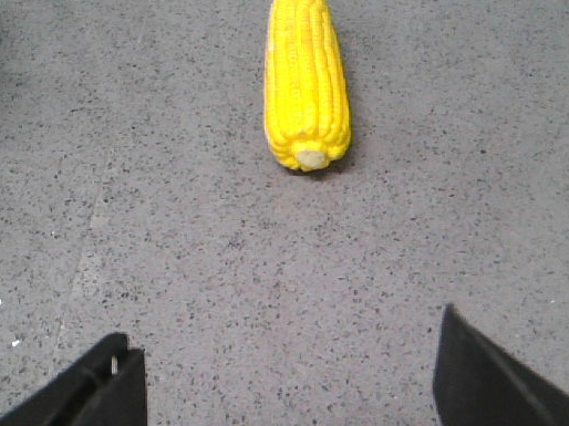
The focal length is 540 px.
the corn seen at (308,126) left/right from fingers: right: 0.013 meters
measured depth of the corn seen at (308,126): 0.304 meters
